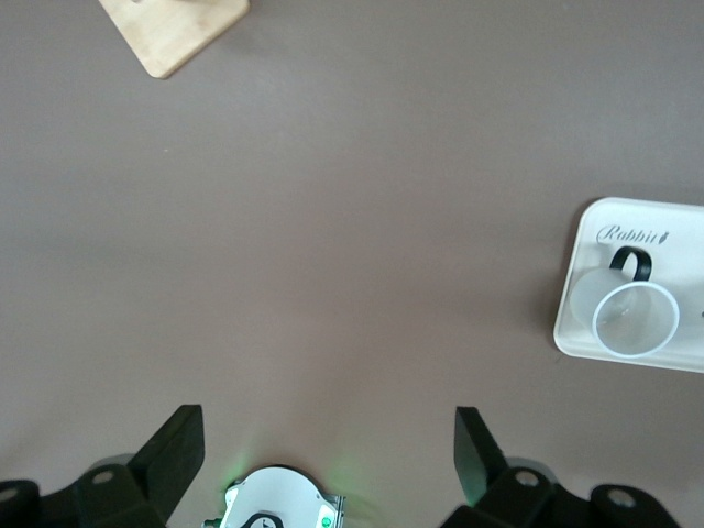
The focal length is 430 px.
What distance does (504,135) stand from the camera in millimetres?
537

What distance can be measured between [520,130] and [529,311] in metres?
0.244

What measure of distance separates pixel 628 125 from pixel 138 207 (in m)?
0.661

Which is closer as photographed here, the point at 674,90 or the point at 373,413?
the point at 674,90

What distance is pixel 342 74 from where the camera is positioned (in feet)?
1.762

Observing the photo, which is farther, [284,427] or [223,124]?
[284,427]

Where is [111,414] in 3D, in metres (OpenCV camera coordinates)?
(-0.409, 0.244, 0.709)

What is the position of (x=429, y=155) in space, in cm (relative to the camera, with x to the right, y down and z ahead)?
(9.6, -14.6, 55.2)

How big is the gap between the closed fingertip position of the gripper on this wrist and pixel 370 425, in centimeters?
53.4

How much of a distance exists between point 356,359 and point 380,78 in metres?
0.389

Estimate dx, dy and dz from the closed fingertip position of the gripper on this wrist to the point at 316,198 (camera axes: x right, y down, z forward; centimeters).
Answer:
(-4.3, -15.8, 41.7)

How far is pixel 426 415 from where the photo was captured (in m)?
0.650

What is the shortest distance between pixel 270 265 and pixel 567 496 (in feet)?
1.772

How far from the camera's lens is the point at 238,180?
585 millimetres

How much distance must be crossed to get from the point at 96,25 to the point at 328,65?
0.310 meters

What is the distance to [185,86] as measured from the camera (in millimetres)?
560

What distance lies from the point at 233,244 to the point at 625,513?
576mm

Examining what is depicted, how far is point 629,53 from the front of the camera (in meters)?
0.499

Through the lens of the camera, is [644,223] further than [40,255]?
No

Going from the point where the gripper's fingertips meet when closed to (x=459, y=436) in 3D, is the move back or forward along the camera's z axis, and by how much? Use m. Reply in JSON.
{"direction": "back", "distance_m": 0.021}

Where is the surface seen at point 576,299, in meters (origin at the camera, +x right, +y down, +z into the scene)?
(0.291, 0.041, 0.558)

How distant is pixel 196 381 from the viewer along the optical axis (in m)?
0.675

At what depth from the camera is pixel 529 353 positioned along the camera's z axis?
23.98 inches

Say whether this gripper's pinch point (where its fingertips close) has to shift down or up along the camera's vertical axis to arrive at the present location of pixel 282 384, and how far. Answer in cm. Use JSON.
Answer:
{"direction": "down", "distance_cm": 11.8}

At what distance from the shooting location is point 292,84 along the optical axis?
546 mm
